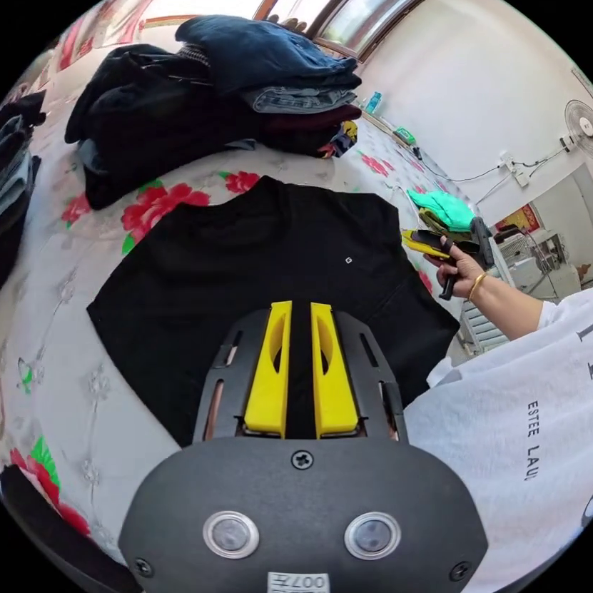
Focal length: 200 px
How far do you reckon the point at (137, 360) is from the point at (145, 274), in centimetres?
12.2 centimetres
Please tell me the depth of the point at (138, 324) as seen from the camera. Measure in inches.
8.7 inches
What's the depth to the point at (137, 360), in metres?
0.204 metres
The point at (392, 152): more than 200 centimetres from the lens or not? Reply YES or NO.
NO
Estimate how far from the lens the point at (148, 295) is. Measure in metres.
0.241 metres
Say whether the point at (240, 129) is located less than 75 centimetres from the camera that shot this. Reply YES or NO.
YES
